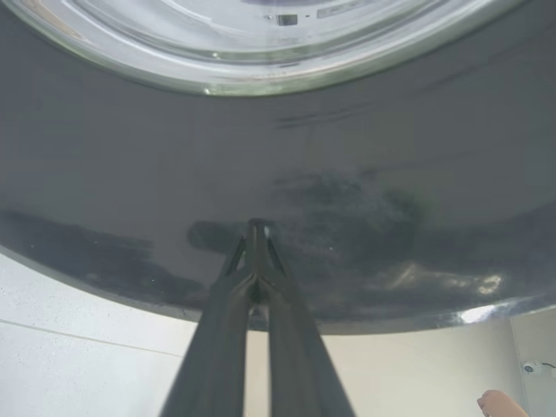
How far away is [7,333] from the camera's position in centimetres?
54.0

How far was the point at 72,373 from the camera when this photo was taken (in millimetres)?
744

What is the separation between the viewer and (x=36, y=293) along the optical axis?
1.991 ft

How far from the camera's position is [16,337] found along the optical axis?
565 mm

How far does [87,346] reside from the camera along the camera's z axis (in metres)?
0.800
